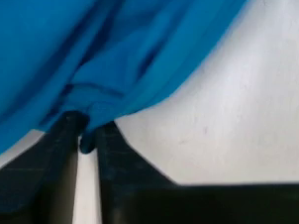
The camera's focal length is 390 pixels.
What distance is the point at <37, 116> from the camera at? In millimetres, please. 149 mm
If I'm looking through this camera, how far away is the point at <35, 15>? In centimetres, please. 12.0 cm
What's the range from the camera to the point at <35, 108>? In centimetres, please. 14.7 cm
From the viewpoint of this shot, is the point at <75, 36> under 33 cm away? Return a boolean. true
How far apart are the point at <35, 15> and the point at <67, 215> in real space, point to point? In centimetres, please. 6.3 cm
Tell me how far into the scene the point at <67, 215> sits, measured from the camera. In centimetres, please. 9.9 cm
